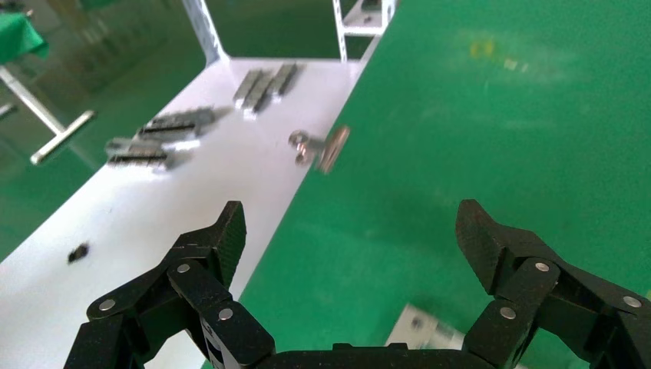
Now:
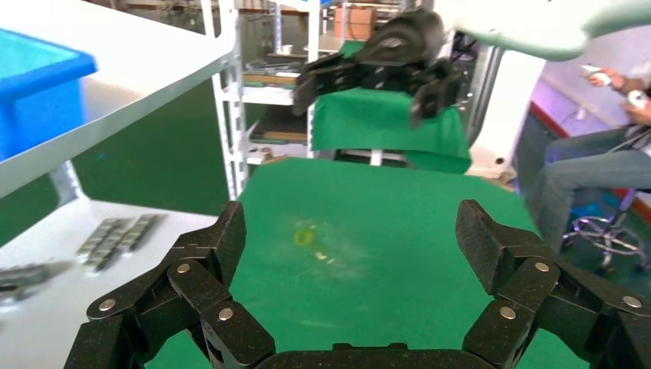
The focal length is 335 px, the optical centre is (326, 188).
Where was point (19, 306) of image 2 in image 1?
[199, 141]
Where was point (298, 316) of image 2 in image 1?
[498, 118]
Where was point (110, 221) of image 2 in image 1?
[254, 71]
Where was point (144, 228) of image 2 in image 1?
[288, 75]
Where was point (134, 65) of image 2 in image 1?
out of view
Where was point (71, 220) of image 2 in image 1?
[219, 77]
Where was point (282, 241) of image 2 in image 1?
[457, 54]
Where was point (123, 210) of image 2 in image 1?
[263, 62]
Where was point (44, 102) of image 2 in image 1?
out of view
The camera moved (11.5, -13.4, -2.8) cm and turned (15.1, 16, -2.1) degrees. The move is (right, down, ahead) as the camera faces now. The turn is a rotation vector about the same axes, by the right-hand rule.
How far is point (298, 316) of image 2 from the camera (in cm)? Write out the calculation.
Match in image 1: (498, 118)
Lens distortion: small
With the camera's turn undone = (498, 118) rotated by (-15.1, -16, 2.1) degrees = (391, 214)
Disparity in y = 214 - 316 = -102 px
Pixels from centre = 214 - 188 = 26 px
Depth = (focal length * move down - pixels from centre * move ahead) / disparity = (335 * (-13.4) - 26 * (-2.8)) / (-102) = (-4489 - (-72.8)) / (-102) = -4416.2 / (-102) = 43.3 cm
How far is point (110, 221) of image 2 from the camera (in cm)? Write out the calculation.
Match in image 1: (254, 71)
Lens distortion: small
With the camera's turn undone = (254, 71) rotated by (-15.1, -16, 2.1) degrees = (157, 153)
Disparity in y = 153 - 221 = -68 px
Pixels from centre = 153 - 188 = -35 px
Depth = (focal length * move down - pixels from centre * move ahead) / disparity = (335 * (-13.4) - (-35) * (-2.8)) / (-68) = (-4489 - 98) / (-68) = -4587 / (-68) = 67.5 cm
